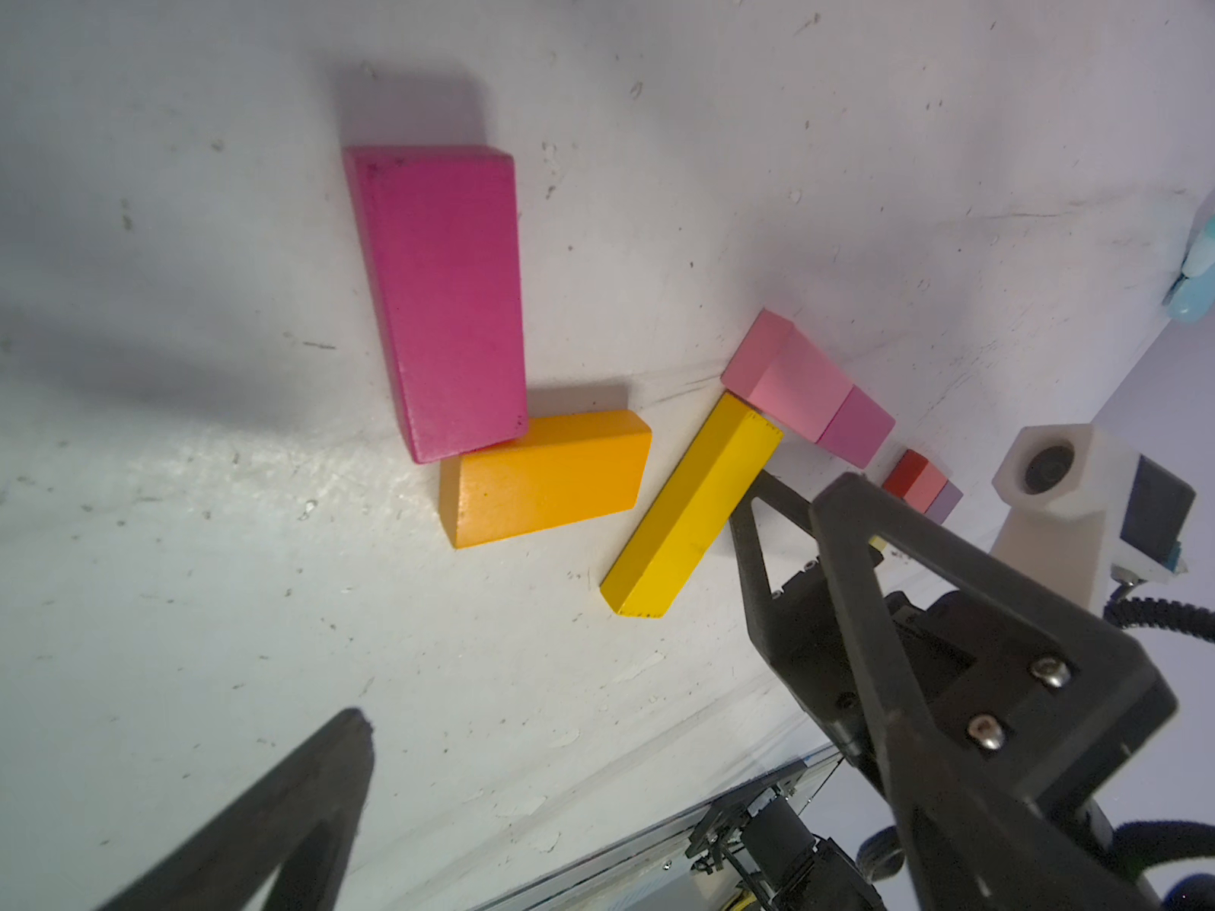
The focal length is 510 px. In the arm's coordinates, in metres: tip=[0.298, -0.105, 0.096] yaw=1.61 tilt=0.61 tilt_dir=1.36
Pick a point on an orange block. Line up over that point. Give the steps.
Orange block: pixel (547, 475)
Spot straight below the gripper: (495, 520)
Error right in the image: about 0.016 m
Error up in the image: about 0.007 m
Image right, in the arm's axes = (cos(yaw), sin(yaw)) = (cos(1.61), sin(1.61)) = (-0.039, 0.999)
Image up, in the arm's axes = (-sin(yaw), cos(yaw)) = (-0.999, -0.039)
Move = error right * image right + error up * image up = 0.016 * (-0.039, 0.999) + 0.007 * (-0.999, -0.039) = (-0.008, 0.016) m
New position = tip + move = (0.298, -0.105) + (-0.008, 0.016) = (0.290, -0.089) m
Length of the move = sqrt((-0.008)^2 + 0.016^2) = 0.018 m
Lined up already (within 0.02 m)? 0.018 < 0.02, so yes
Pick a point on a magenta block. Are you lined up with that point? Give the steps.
Magenta block: pixel (444, 300)
Spot straight below the gripper: (495, 520)
Error right in the image: about -0.002 m
Error up in the image: about 0.059 m
Image right, in the arm's axes = (cos(yaw), sin(yaw)) = (cos(1.61), sin(1.61)) = (-0.039, 0.999)
Image up, in the arm's axes = (-sin(yaw), cos(yaw)) = (-0.999, -0.039)
Move = error right * image right + error up * image up = -0.002 * (-0.039, 0.999) + 0.059 * (-0.999, -0.039) = (-0.059, -0.004) m
New position = tip + move = (0.298, -0.105) + (-0.059, -0.004) = (0.239, -0.109) m
Length of the move = sqrt((-0.059)^2 + (-0.004)^2) = 0.059 m
Lined up (within 0.02 m)? 0.059 >= 0.02, so no
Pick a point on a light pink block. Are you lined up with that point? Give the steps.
Light pink block: pixel (783, 376)
Spot straight below the gripper: (495, 520)
Error right in the image: about 0.109 m
Error up in the image: about 0.010 m
Image right, in the arm's axes = (cos(yaw), sin(yaw)) = (cos(1.61), sin(1.61)) = (-0.039, 0.999)
Image up, in the arm's axes = (-sin(yaw), cos(yaw)) = (-0.999, -0.039)
Move = error right * image right + error up * image up = 0.109 * (-0.039, 0.999) + 0.010 * (-0.999, -0.039) = (-0.014, 0.109) m
New position = tip + move = (0.298, -0.105) + (-0.014, 0.109) = (0.284, 0.004) m
Length of the move = sqrt((-0.014)^2 + 0.109^2) = 0.110 m
Lined up (within 0.02 m)? 0.110 >= 0.02, so no
